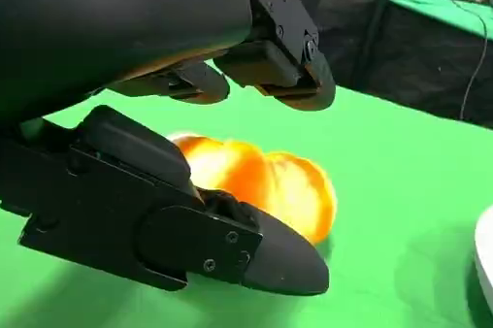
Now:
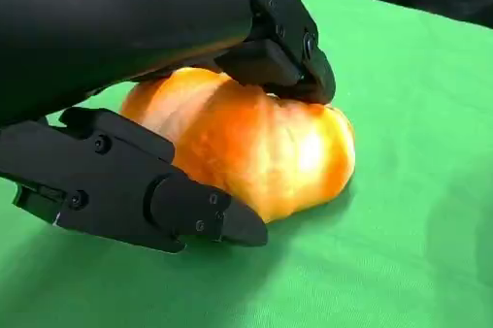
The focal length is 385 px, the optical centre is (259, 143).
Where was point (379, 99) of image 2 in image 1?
[347, 169]
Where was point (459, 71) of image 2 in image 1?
[408, 149]
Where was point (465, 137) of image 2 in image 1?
[418, 202]
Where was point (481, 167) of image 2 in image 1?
[433, 227]
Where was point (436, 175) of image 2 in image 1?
[398, 232]
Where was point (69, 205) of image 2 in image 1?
on the gripper
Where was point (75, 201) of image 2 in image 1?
on the gripper
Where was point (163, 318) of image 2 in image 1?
out of view
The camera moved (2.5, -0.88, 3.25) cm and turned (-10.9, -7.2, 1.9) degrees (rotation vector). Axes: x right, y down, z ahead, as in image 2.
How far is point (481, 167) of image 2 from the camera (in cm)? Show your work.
Match in image 1: (433, 227)
Lens distortion: small
Without the rotation = (433, 227) rotated by (10.9, 7.2, -1.9) degrees = (492, 149)
Shift in y = 149 - 167 = -18 px
Pixels from centre = 149 - 143 = 6 px
Depth = (focal length · move down - pixels from centre · move ahead) / shift = (385 · (-0.88) - 6 · 3.25) / (-18) = (-338.8 - 19.5) / (-18) = -358.3 / (-18) = 19.9 cm
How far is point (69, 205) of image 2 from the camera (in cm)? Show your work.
Match in image 1: it moves with the camera, so can't triangulate
Depth ≈ 8.2 cm
